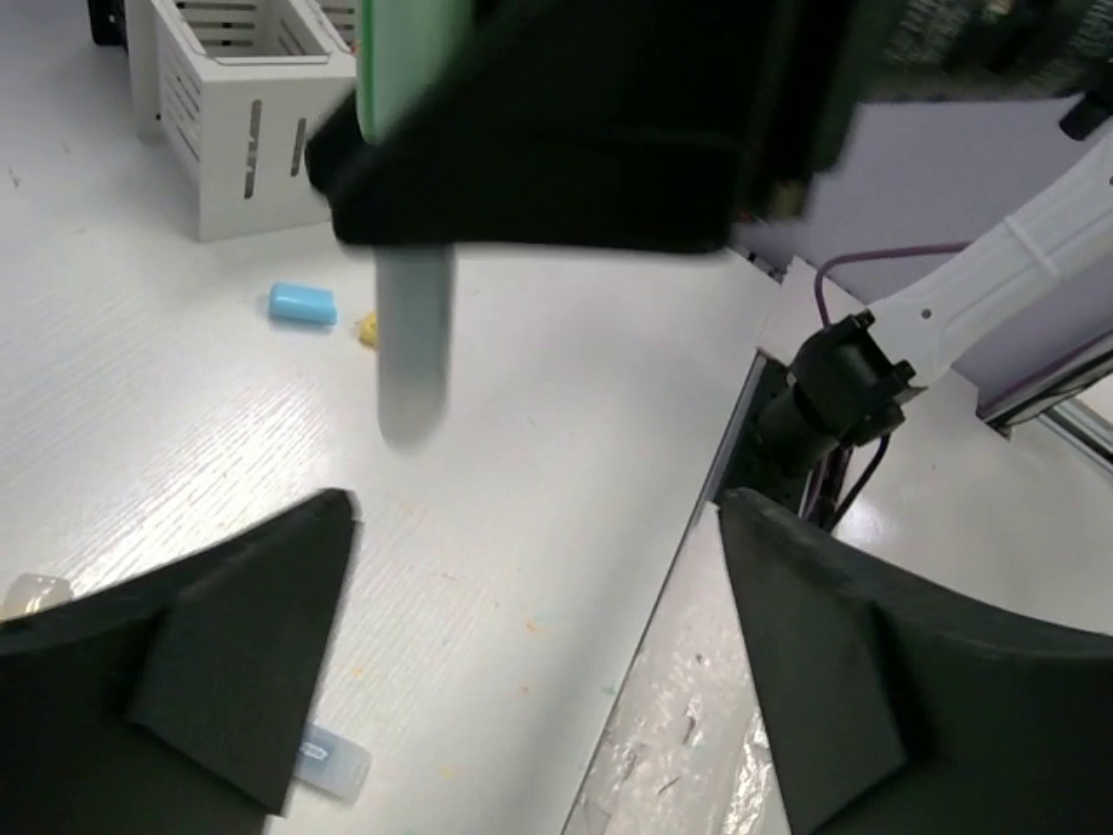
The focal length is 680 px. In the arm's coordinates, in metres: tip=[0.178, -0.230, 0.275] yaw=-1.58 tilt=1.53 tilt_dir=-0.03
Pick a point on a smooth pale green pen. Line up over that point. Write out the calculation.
Smooth pale green pen: at (407, 35)
Going straight down, the gripper lands at: (354, 742)
Gap right in the picture ~ -0.048 m, after correcting for the viewing angle (in raw pixels, the point is right of the landing spot)
Gap up in the picture ~ 0.043 m
Picture right, in the arm's axes = (cos(yaw), sin(yaw)) = (cos(-1.58), sin(-1.58)) = (-0.009, -1.000)
Picture up, in the arm's axes = (-sin(yaw), cos(yaw)) = (1.000, -0.009)
Move = gap right * picture right + gap up * picture up = -0.048 * (-0.009, -1.000) + 0.043 * (1.000, -0.009) = (0.043, 0.048) m
Goal = tip + move = (0.178, -0.230) + (0.043, 0.048) = (0.221, -0.182) m
Length of the move = sqrt(0.043**2 + 0.048**2) = 0.064 m
Lined up before the move (within 0.02 m)? 0.064 >= 0.02, so no
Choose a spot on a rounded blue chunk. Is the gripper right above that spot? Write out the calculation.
Rounded blue chunk: at (296, 303)
Going straight down, the gripper lands at: (354, 742)
Gap right in the picture ~ -0.087 m
Gap up in the picture ~ 0.263 m
Picture right, in the arm's axes = (cos(yaw), sin(yaw)) = (cos(-1.58), sin(-1.58)) = (-0.009, -1.000)
Picture up, in the arm's axes = (-sin(yaw), cos(yaw)) = (1.000, -0.009)
Move = gap right * picture right + gap up * picture up = -0.087 * (-0.009, -1.000) + 0.263 * (1.000, -0.009) = (0.264, 0.085) m
Goal = tip + move = (0.178, -0.230) + (0.264, 0.085) = (0.442, -0.145) m
Length of the move = sqrt(0.264**2 + 0.085**2) = 0.277 m
Lined up (within 0.02 m)? 0.277 >= 0.02, so no
